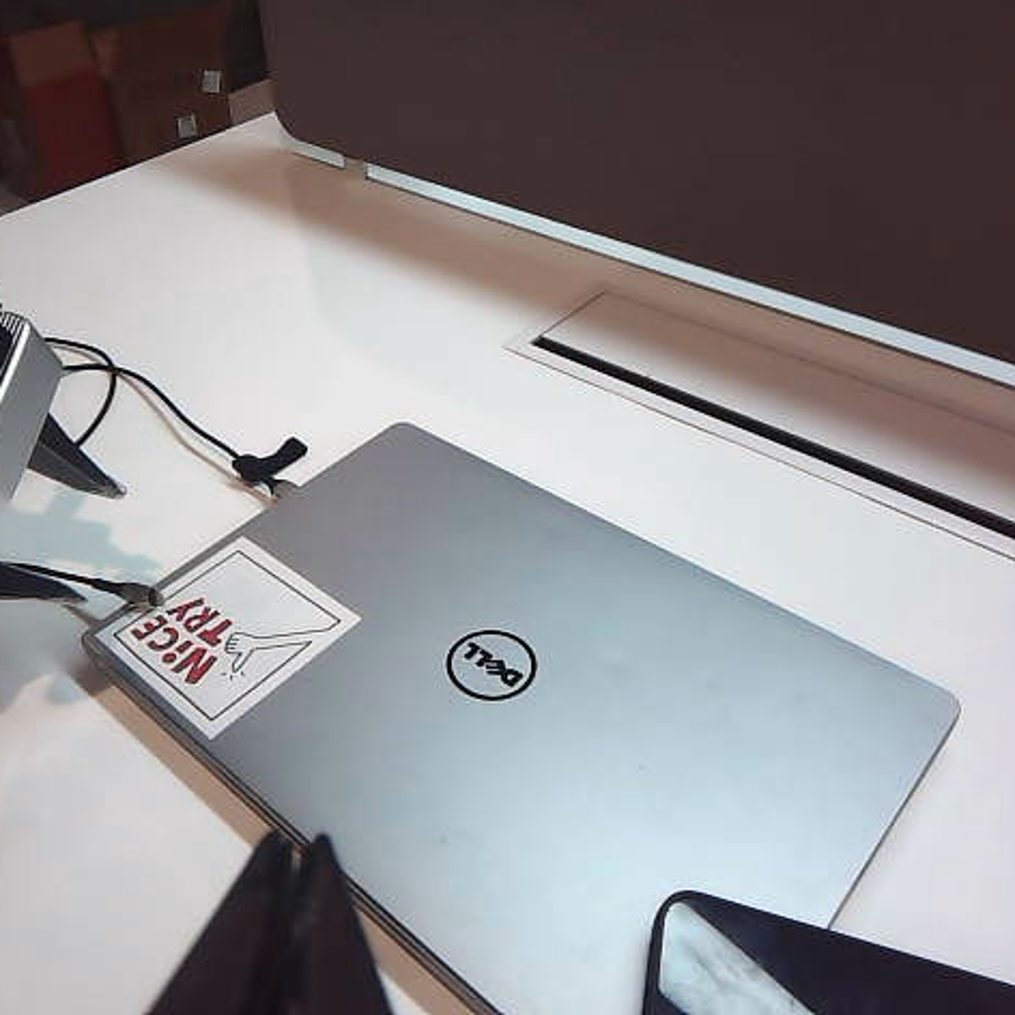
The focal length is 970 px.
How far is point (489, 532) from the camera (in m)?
0.51
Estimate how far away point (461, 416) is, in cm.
62.1
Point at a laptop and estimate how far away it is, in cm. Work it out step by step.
Position in the image: (540, 725)
Edges: (170, 577), (834, 912)
Size in pixels = sqrt((834 - 170)^2 + (912 - 577)^2) = 744 px
True size ≈ 32.2 cm
Distance from the camera = focal length * true size / size in pixels = 970 * 32.2 / 744 = 42.0 cm
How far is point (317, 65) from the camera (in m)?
0.87
